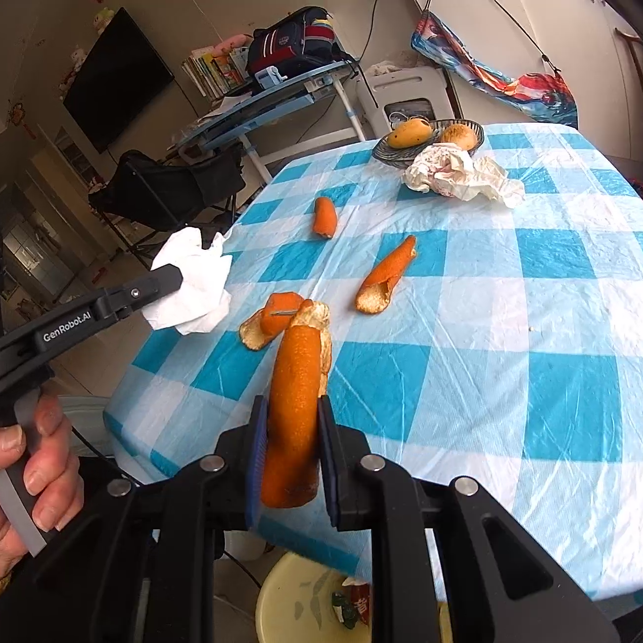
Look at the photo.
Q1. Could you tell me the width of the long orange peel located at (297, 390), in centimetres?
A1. ~1.9 centimetres.

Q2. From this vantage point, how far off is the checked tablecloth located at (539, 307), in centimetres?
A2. ~12.7 centimetres.

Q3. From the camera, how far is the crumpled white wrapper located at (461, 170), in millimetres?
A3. ~202 millimetres.

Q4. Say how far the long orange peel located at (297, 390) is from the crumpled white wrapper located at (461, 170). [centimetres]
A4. ~22.9 centimetres.

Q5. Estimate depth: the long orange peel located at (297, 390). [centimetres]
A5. ~11.6 centimetres.

